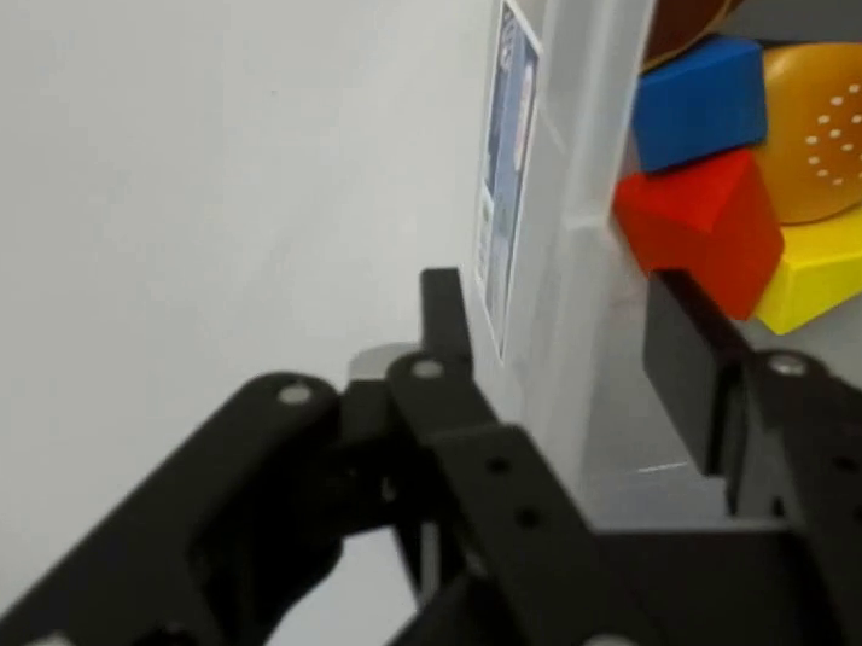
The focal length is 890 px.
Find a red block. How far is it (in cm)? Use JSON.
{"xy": [694, 211], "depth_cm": 24.9}
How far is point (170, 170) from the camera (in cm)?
23.8
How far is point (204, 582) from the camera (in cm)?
8.9
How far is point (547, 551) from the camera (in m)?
0.082
